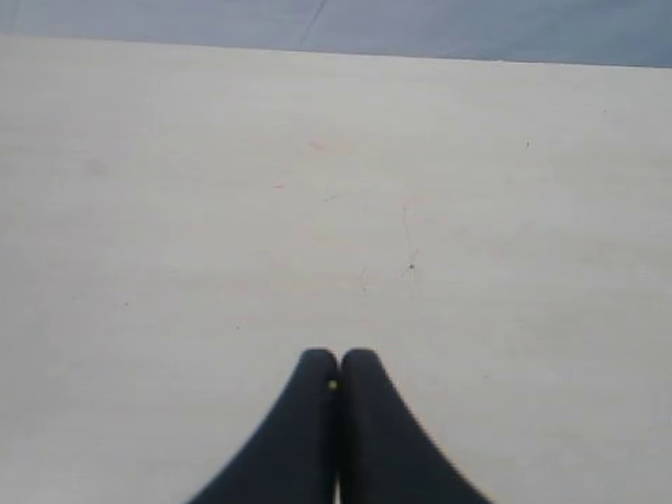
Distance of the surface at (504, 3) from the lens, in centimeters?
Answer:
75.6 cm
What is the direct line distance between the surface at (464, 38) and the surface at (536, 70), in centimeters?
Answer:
13.8 cm
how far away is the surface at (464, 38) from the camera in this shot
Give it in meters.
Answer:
0.776 m
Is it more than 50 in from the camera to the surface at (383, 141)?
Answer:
no
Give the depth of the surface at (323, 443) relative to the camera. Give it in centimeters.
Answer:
8.7 cm
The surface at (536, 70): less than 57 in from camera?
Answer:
yes
